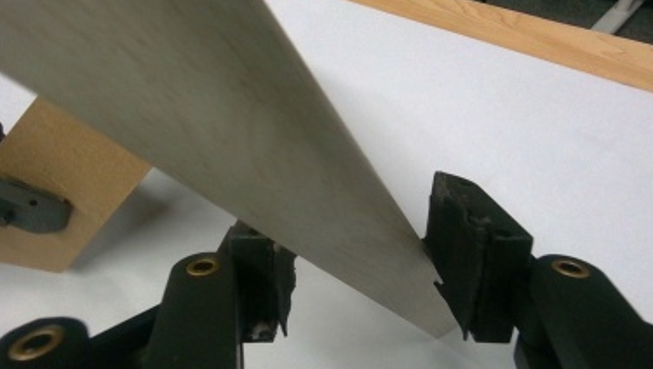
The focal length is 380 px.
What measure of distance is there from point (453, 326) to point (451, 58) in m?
0.213

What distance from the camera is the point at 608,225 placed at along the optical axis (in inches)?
7.73

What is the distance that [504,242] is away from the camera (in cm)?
7.2

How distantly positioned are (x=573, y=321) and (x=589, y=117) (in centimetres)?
24.1

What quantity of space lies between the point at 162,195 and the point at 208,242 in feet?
0.177

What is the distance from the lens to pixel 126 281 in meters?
0.211

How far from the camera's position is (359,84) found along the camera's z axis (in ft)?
0.966

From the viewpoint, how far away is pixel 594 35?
1.078 ft

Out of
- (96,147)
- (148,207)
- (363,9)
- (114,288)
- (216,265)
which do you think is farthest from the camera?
(363,9)

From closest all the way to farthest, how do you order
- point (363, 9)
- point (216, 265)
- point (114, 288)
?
point (216, 265) → point (114, 288) → point (363, 9)

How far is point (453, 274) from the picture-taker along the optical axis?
0.085 meters

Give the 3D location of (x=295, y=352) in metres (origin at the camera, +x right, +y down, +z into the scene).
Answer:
(-0.015, 0.079, 0.177)

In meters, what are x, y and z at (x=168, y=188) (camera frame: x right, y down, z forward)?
(-0.105, 0.003, 0.251)

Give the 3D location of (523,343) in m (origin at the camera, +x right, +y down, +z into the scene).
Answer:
(0.036, 0.029, 0.069)

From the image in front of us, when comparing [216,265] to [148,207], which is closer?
[216,265]

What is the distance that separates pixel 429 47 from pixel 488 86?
0.215 ft

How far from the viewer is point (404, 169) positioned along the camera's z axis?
0.237 metres

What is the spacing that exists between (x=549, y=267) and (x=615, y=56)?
332mm

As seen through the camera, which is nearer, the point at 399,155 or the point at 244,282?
the point at 244,282

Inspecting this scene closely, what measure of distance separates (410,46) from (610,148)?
166 mm

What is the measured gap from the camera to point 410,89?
0.283 metres

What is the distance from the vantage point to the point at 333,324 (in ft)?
0.599

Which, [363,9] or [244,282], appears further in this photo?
[363,9]
